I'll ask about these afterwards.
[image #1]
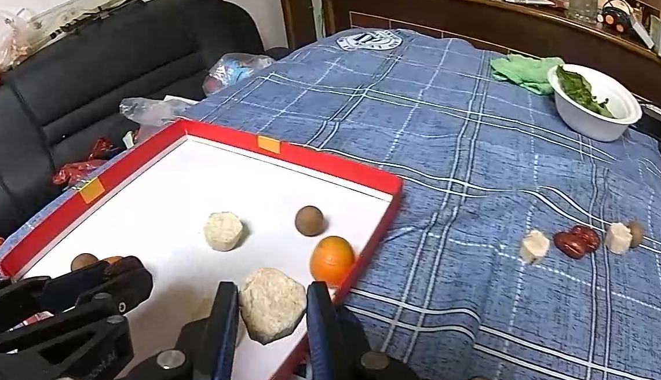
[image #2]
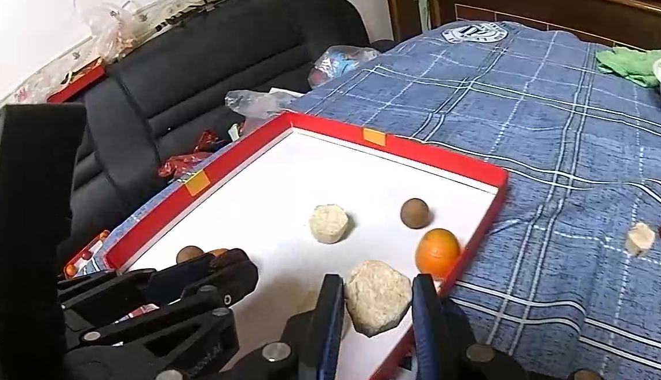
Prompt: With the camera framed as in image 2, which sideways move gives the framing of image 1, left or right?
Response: right

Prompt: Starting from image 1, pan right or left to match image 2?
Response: left

